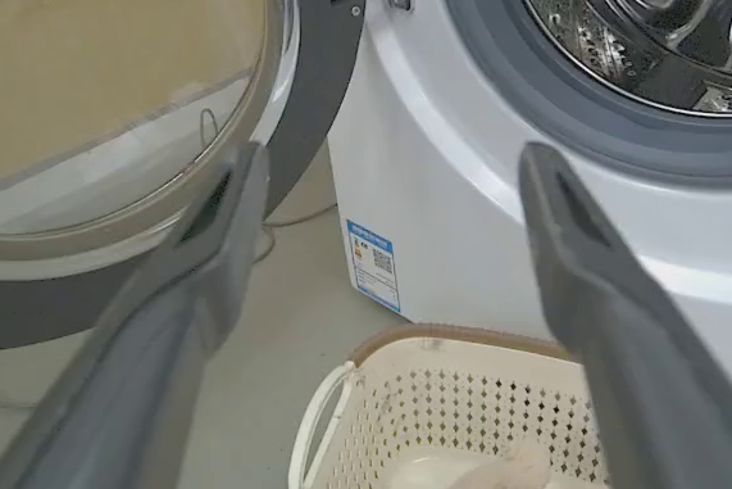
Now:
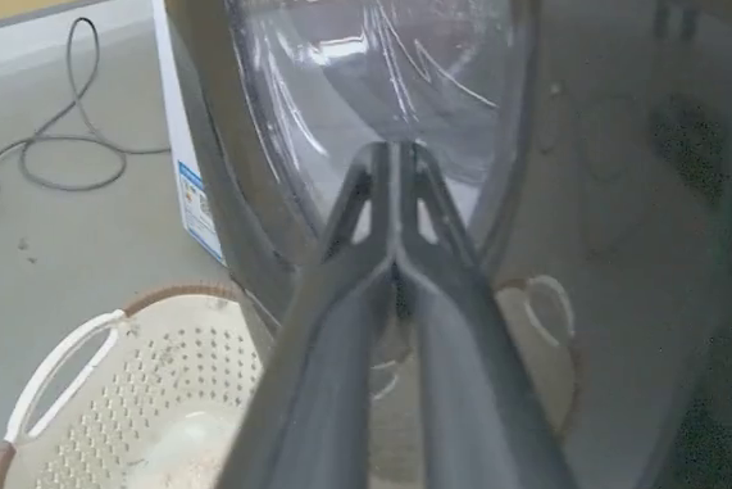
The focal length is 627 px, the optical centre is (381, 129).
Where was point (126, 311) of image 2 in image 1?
[355, 361]
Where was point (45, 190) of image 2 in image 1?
hidden
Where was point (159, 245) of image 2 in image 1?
[335, 304]
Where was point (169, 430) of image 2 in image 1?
[395, 479]
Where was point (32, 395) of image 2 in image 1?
[301, 449]
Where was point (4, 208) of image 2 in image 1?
hidden
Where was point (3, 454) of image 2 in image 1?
out of view
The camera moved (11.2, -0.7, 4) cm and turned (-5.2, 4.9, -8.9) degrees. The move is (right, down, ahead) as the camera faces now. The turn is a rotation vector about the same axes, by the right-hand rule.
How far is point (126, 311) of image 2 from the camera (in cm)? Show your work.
Same point in image 1: (355, 361)
Lens distortion: small
Corrected for the turn = (355, 361) rotated by (5.2, -4.9, 8.9) degrees = (272, 290)
Shift in x = 272 - 126 = 146 px
Pixels from centre = 272 - 381 = -109 px
Depth = (focal length * move right - pixels from centre * move ahead) / shift = (627 * 11.2 - (-109) * 4) / 146 = (7022.4 - (-436)) / 146 = 7458.4 / 146 = 51.1 cm
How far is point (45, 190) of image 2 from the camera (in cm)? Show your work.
Same point in image 1: hidden, so can't triangulate
Depth by eye ~ 84.6 cm
